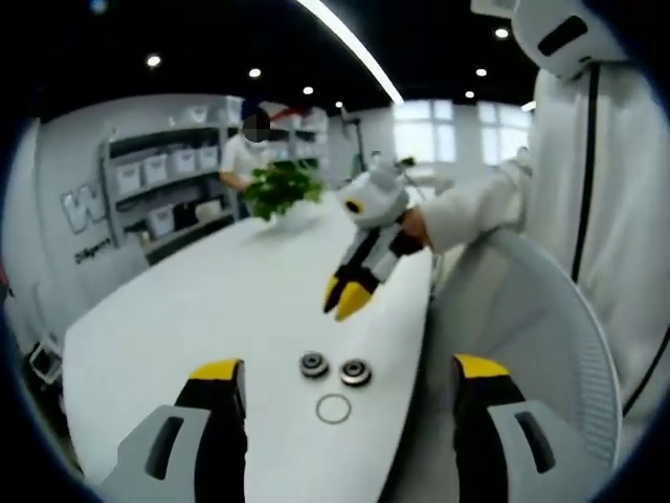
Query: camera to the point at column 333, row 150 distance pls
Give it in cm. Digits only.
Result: 507
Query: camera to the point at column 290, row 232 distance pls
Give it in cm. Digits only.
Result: 96
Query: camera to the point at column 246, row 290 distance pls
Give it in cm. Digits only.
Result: 53
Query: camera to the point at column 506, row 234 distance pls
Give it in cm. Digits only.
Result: 24
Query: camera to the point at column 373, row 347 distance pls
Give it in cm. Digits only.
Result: 33
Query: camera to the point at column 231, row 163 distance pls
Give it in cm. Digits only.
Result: 143
